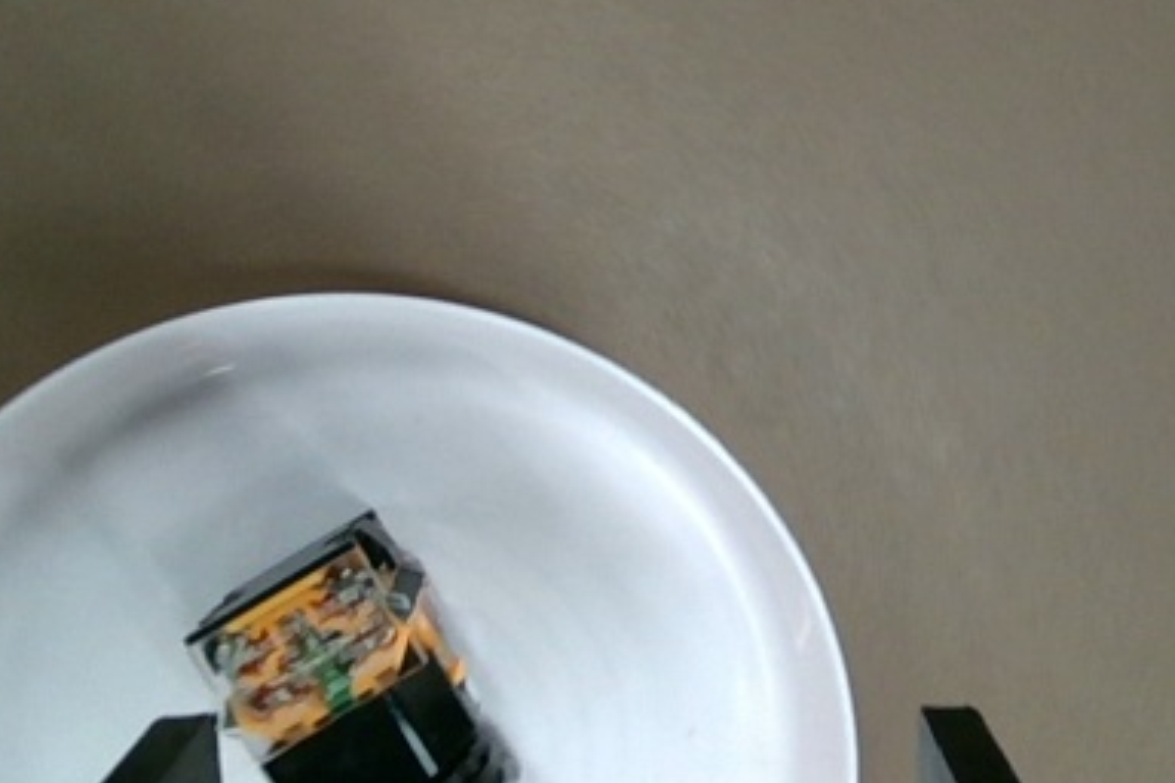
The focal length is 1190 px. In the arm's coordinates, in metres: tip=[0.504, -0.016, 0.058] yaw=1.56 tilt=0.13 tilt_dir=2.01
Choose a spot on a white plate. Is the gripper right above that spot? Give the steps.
White plate: at (628, 594)
Where the gripper would land: (549, 598)
Offset right in the image ~ 0.015 m
Offset up in the image ~ 0.000 m
Image right, in the arm's axes = (cos(yaw), sin(yaw)) = (cos(1.56), sin(1.56)) = (0.011, 1.000)
Image up, in the arm's axes = (-sin(yaw), cos(yaw)) = (-1.000, 0.011)
Move = offset right * image right + offset up * image up = 0.015 * (0.011, 1.000) + 0.000 * (-1.000, 0.011) = (0.000, 0.015) m
Target = tip + move = (0.504, -0.016) + (0.000, 0.015) = (0.504, -0.001) m
Distance to move = sqrt(0.000**2 + 0.015**2) = 0.015 m
Lined up (within 0.02 m)? 0.015 < 0.02, so yes
